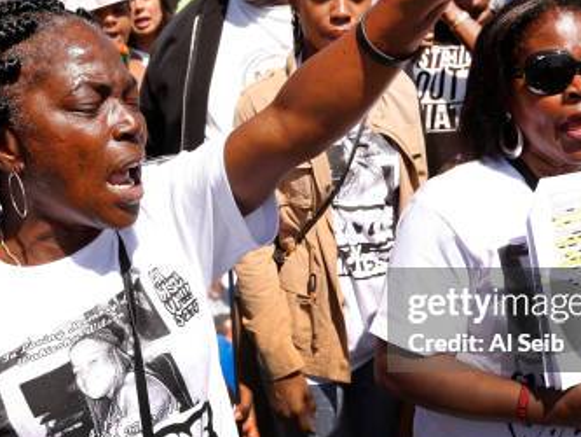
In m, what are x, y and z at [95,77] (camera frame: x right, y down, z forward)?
(-0.32, -0.23, 1.34)

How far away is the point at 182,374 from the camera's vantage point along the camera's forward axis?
1.42 metres

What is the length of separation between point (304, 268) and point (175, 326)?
39.3 inches

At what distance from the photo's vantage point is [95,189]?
1331mm

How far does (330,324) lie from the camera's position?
2395 mm

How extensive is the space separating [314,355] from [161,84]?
4.04 ft

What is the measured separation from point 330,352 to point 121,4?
2.11 m

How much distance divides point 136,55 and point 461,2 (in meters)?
2.07

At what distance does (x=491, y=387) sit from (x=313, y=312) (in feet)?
2.50

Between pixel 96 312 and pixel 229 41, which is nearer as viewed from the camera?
pixel 96 312

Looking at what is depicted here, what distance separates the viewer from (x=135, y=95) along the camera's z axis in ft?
4.70

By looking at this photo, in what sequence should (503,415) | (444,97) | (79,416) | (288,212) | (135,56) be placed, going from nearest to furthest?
(79,416)
(503,415)
(288,212)
(444,97)
(135,56)

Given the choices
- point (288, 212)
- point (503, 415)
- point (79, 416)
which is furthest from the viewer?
point (288, 212)

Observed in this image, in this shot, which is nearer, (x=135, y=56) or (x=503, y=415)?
(x=503, y=415)

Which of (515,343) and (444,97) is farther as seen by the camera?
(444,97)

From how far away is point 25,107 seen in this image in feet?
4.41

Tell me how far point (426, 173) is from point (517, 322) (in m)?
0.83

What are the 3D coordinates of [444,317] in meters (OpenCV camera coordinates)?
(0.33, 0.21, 1.78)

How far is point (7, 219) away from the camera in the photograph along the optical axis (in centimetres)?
147

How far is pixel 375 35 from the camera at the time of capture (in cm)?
121

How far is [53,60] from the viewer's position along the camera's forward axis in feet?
4.43

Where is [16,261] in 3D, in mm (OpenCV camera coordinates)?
(-463, 72, 1412)

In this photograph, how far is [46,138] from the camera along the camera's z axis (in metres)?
1.33
